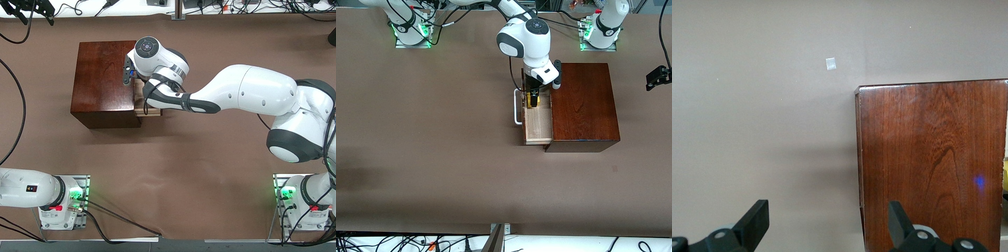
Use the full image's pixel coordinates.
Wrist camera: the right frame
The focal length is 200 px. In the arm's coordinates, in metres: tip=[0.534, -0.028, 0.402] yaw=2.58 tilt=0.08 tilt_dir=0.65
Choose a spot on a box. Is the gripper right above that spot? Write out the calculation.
Box: pixel (934, 158)
Spot straight below the gripper: (841, 127)
Error right in the picture ≈ 0.170 m
Error up in the picture ≈ -0.026 m
Picture right, in the arm's axes = (cos(yaw), sin(yaw)) = (cos(2.58), sin(2.58)) = (-0.846, 0.533)
Picture up, in the arm's axes = (-sin(yaw), cos(yaw)) = (-0.533, -0.846)
Move = error right × picture right + error up × picture up = 0.170 × (-0.846, 0.533) + (-0.026) × (-0.533, -0.846) = (-0.130, 0.113) m
New position = tip + move = (0.534, -0.028) + (-0.130, 0.113) = (0.404, 0.085) m
Distance to move = √((-0.130)² + 0.113²) = 0.172 m
Lined up (within 0.02 m)? 0.172 ≥ 0.02, so no
